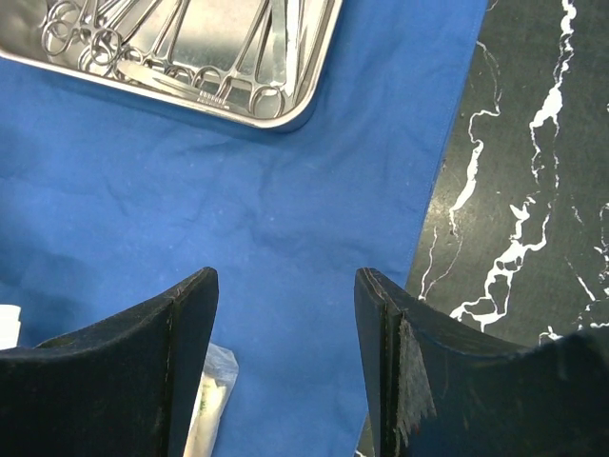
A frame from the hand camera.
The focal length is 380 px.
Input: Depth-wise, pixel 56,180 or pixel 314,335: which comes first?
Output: pixel 314,335
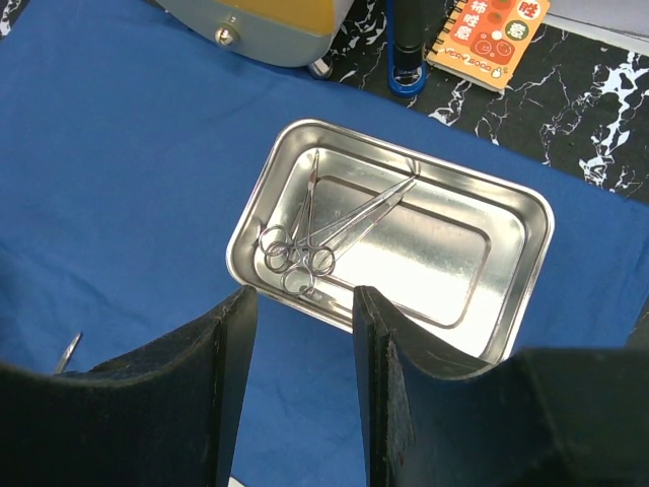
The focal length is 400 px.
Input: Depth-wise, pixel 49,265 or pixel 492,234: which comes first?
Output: pixel 492,234
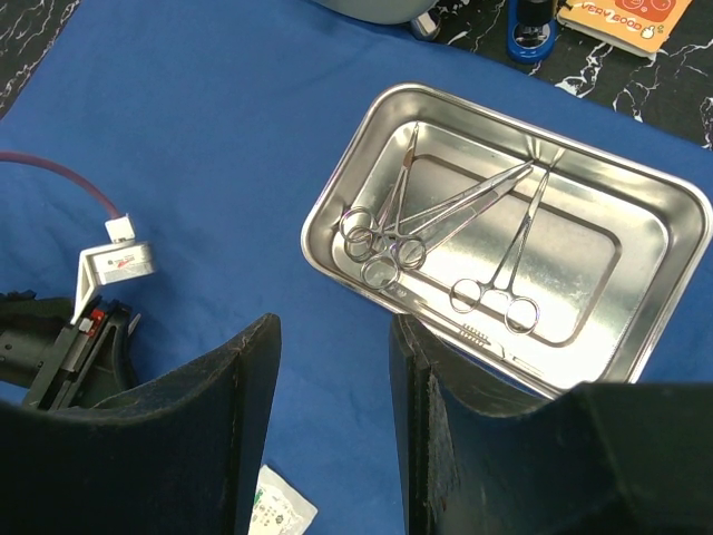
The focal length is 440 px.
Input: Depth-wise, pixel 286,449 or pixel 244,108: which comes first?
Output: pixel 286,449
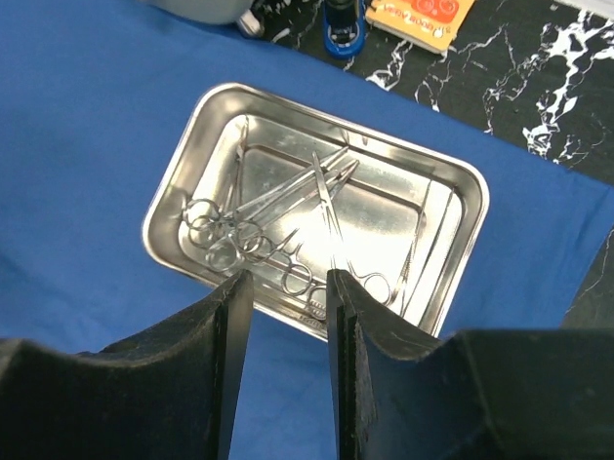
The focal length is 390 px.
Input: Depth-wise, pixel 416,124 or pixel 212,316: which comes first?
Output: pixel 212,316
